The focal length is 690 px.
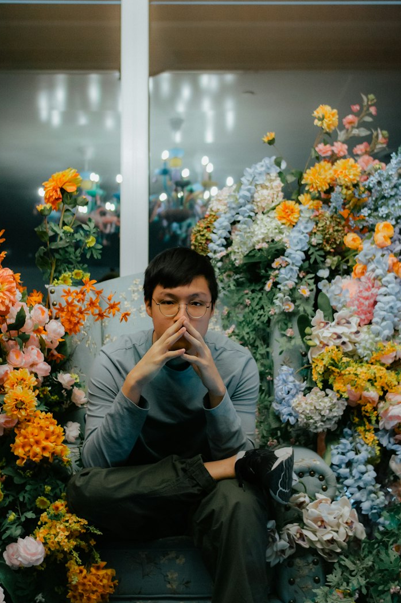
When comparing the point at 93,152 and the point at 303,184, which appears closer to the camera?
the point at 303,184

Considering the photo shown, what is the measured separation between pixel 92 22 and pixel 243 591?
2.67 m

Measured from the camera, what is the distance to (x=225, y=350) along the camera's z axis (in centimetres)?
201

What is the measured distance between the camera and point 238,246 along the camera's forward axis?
2460mm

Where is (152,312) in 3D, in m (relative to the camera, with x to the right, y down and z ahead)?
(-0.13, 0.03, 1.87)

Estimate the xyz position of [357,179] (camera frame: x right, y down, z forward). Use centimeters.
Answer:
(54, -42, 240)

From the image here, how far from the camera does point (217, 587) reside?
1.54m

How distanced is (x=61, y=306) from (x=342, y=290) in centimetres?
91

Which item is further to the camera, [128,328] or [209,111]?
[209,111]

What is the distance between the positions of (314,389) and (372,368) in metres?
0.18

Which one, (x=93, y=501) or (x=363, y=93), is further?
(x=363, y=93)

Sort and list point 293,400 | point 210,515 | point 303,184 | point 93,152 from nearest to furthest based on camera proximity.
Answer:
point 210,515, point 293,400, point 303,184, point 93,152

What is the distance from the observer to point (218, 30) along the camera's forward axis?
3.24 m

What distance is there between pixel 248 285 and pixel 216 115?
3.42ft

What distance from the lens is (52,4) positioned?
3.23 metres

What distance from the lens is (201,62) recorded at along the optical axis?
3204mm

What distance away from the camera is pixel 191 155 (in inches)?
123

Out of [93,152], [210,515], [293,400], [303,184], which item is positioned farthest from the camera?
[93,152]

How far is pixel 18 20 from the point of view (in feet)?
10.5

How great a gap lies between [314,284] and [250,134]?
3.36 ft

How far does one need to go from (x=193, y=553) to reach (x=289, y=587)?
0.23m

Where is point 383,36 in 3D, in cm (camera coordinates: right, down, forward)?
(87, -126, 327)

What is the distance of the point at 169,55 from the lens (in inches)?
126
